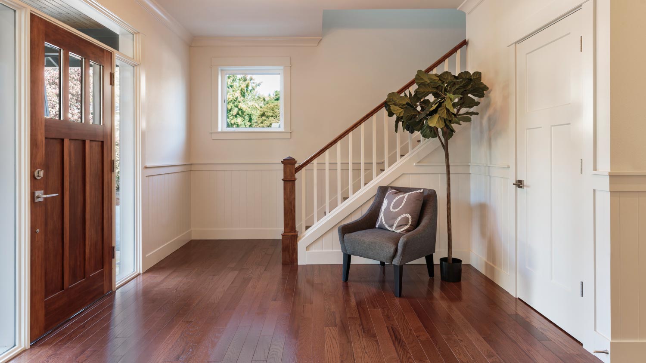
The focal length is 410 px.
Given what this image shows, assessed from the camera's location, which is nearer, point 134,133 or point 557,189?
point 557,189

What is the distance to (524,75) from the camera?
3.19 metres

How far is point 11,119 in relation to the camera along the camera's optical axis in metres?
2.43

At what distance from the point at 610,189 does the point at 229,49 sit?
4850 millimetres

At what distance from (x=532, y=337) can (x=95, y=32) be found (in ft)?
13.1

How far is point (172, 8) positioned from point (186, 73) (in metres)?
1.20

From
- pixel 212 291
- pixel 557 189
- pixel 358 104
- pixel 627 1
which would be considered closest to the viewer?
pixel 627 1

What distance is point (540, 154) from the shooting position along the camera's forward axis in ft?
9.73

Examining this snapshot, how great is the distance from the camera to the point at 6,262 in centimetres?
241

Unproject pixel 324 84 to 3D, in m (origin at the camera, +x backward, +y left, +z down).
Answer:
(-5.65, -0.03, -1.33)

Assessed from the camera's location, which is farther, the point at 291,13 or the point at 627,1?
the point at 291,13

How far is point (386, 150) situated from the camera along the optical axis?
4352 mm

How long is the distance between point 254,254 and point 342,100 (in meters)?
2.38

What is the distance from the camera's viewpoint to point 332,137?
18.6ft

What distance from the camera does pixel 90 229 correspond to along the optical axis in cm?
322

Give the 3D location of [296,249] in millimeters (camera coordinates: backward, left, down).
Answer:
(-4375, 277, 722)

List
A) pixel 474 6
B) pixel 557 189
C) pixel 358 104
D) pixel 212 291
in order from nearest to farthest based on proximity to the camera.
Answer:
pixel 557 189 < pixel 212 291 < pixel 474 6 < pixel 358 104

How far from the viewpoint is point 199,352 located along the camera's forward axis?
7.79 feet

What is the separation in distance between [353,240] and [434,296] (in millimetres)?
838

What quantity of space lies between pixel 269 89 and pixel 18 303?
13.3 feet

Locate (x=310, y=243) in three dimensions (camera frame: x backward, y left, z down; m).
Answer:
(-4.38, 0.14, 0.66)

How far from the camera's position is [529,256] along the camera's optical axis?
10.4 ft

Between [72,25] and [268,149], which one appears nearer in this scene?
[72,25]
